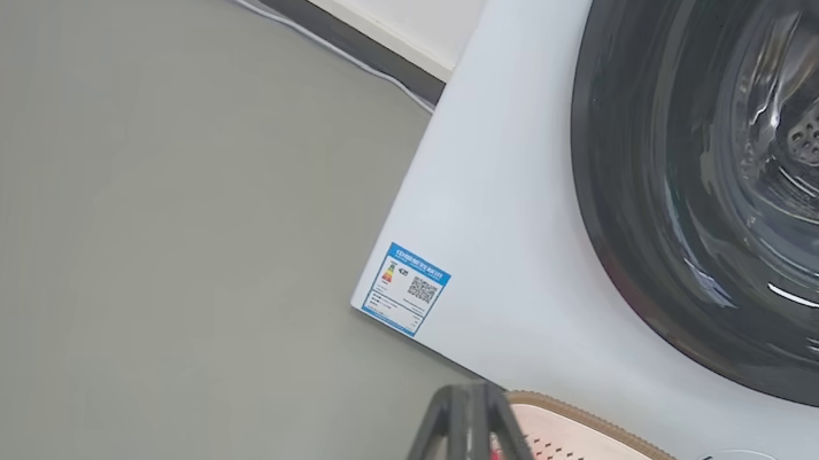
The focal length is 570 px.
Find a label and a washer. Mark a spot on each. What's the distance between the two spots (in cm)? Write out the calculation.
Label: pixel (410, 282), depth ~ 58.7 cm
Washer: pixel (803, 216), depth ~ 44.3 cm
Gap across the image ~ 33.1 cm
Depth gap = 58.7 - 44.3 = 14.4 cm
Straight-line distance = sqrt(gap across the image**2 + depth gap**2) = sqrt(33.1**2 + 14.4**2) = 36.1 cm
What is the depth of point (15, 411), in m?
0.449
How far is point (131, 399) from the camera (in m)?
0.495
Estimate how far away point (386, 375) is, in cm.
62.3
